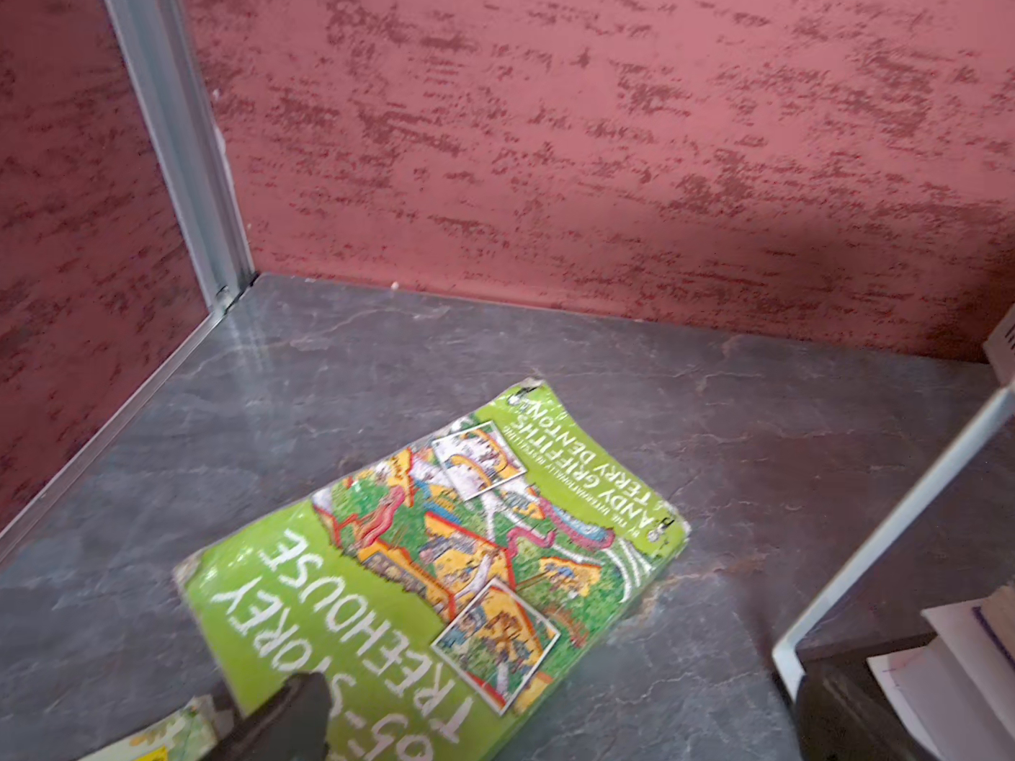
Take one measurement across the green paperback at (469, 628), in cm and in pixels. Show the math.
Physical size: about 12.8 cm
Endpoints: (381, 460), (520, 725)
Apparent size = sqrt((520 - 381)^2 + (725 - 460)^2) = 299 px
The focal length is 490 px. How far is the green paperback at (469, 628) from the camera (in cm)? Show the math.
Depth = focal length * physical size / apparent size = 490 * 12.8 / 299 = 21.0 cm
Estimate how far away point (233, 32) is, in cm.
35.4
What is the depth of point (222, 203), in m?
0.410
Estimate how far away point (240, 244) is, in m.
0.438
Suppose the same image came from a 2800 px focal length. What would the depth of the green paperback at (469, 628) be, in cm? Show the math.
Depth = focal length * physical size / apparent size = 2800 * 12.8 / 299 = 119.9 cm
